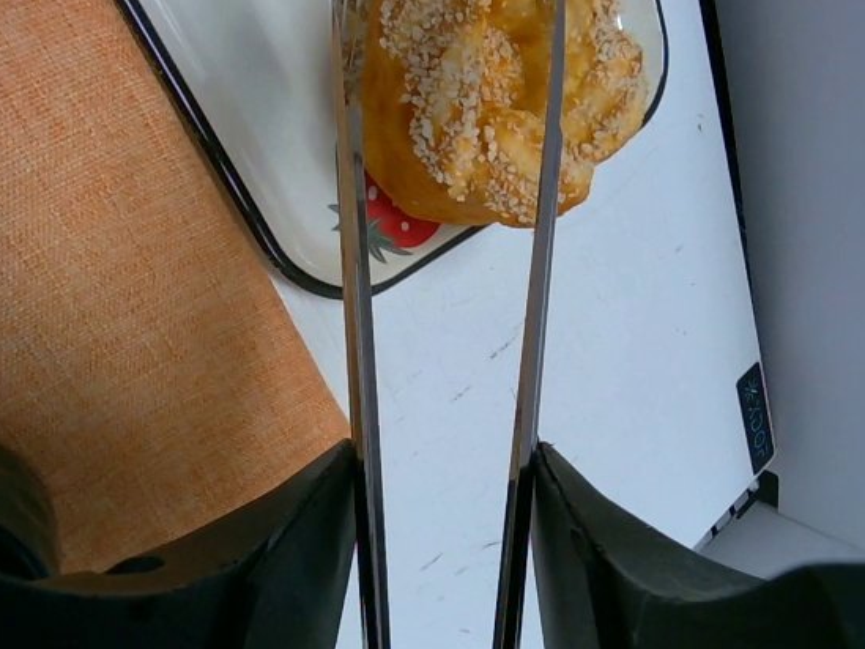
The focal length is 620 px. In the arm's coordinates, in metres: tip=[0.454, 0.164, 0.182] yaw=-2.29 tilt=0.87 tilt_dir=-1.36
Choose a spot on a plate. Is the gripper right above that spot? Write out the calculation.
Plate: pixel (240, 63)
Where the gripper would land: (265, 361)
Offset right in the picture ≈ 0.004 m
Offset up in the picture ≈ 0.120 m
Picture right, in the arm's axes = (cos(yaw), sin(yaw)) = (cos(-2.29), sin(-2.29)) = (-0.659, -0.752)
Picture up, in the arm's axes = (-sin(yaw), cos(yaw)) = (0.752, -0.659)
Move = offset right * picture right + offset up * picture up = 0.004 * (-0.659, -0.752) + 0.120 * (0.752, -0.659) = (0.088, -0.082) m
New position = tip + move = (0.454, 0.164) + (0.088, -0.082) = (0.542, 0.082) m
Length of the move = sqrt(0.088^2 + (-0.082)^2) = 0.120 m
Lined up (within 0.02 m)? 0.120 >= 0.02, so no
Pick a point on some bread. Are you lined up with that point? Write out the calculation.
Bread: pixel (457, 66)
Where the gripper would land: (265, 361)
Offset right in the picture ≈ 0.054 m
Offset up in the picture ≈ 0.110 m
Picture right, in the arm's axes = (cos(yaw), sin(yaw)) = (cos(-2.29), sin(-2.29)) = (-0.659, -0.752)
Picture up, in the arm's axes = (-sin(yaw), cos(yaw)) = (0.752, -0.659)
Move = offset right * picture right + offset up * picture up = 0.054 * (-0.659, -0.752) + 0.110 * (0.752, -0.659) = (0.047, -0.113) m
New position = tip + move = (0.454, 0.164) + (0.047, -0.113) = (0.501, 0.051) m
Length of the move = sqrt(0.047^2 + (-0.113)^2) = 0.122 m
Lined up (within 0.02 m)? 0.122 >= 0.02, so no
